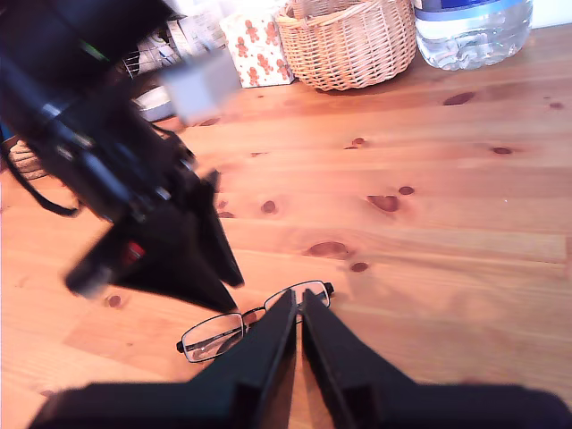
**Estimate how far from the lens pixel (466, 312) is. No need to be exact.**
About 29 centimetres

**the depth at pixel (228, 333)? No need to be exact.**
About 33 centimetres

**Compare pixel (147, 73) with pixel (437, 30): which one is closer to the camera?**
Pixel (147, 73)

